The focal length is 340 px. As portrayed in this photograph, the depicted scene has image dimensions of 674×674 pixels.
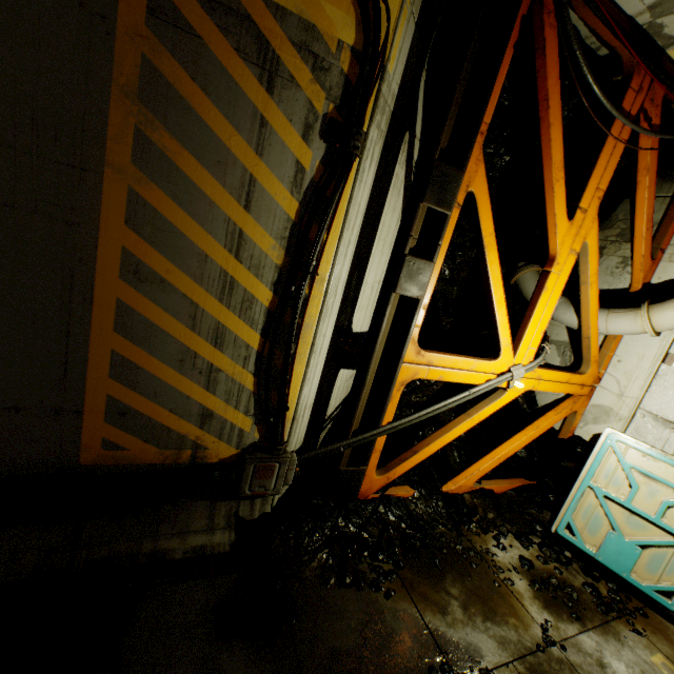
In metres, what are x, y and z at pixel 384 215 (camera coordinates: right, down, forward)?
(0.66, -1.68, 4.65)

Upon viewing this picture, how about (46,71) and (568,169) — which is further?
(568,169)

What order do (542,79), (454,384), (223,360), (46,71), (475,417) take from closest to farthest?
(46,71)
(223,360)
(542,79)
(475,417)
(454,384)

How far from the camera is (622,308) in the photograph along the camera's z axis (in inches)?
224

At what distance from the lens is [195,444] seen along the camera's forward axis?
12.3 feet

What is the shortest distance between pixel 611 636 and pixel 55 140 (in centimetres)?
777

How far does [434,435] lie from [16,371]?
514cm

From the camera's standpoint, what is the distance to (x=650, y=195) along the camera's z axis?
5.23 metres

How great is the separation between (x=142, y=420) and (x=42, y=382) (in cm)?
90

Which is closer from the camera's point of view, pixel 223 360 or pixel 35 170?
pixel 35 170

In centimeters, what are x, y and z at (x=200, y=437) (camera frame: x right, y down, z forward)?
(-152, 112, 376)

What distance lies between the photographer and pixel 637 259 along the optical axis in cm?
577

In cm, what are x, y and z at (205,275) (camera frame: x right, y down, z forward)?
(-125, -59, 322)

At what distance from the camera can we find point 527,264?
23.0ft

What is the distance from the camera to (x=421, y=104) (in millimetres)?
4508

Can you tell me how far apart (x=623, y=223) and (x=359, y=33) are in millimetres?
6340

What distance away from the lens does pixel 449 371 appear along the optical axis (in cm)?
488

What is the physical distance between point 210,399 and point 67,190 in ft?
7.27

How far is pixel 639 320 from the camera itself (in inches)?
213

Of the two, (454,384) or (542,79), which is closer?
(542,79)

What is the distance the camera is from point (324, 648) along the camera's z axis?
3.25 m

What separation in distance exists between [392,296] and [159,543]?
3.85 metres

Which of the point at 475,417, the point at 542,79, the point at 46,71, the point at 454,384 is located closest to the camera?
the point at 46,71
